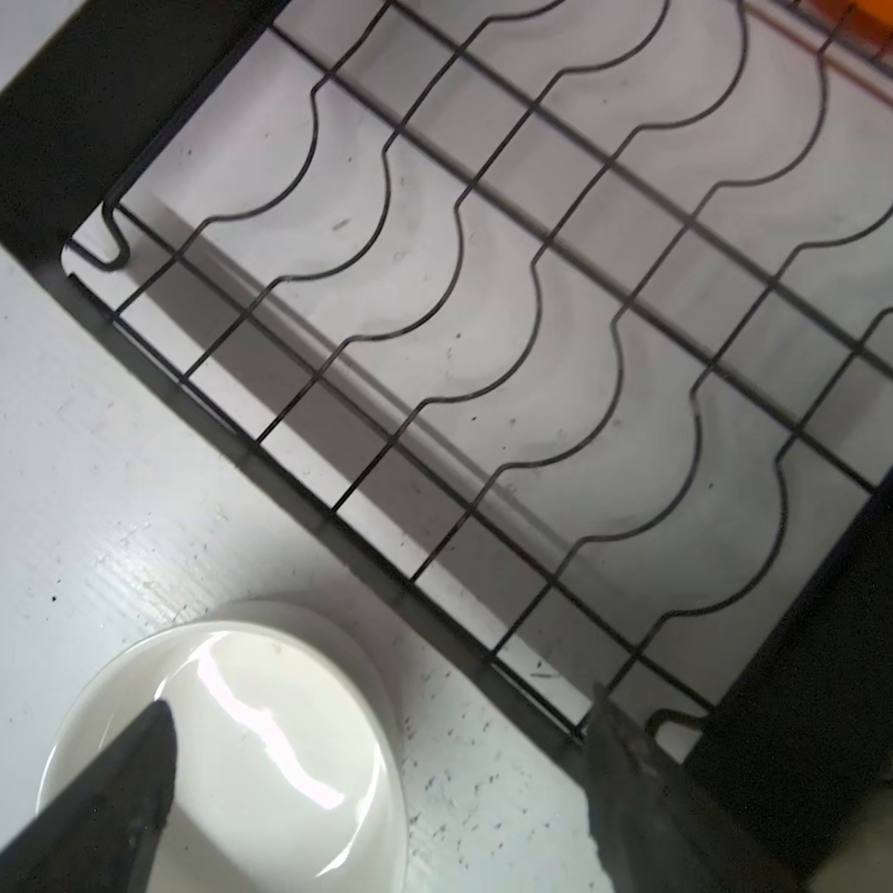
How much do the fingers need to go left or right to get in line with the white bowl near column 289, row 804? left by 33 mm
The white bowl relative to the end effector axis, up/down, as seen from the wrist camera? down by 108 mm
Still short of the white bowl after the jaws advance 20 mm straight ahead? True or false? true
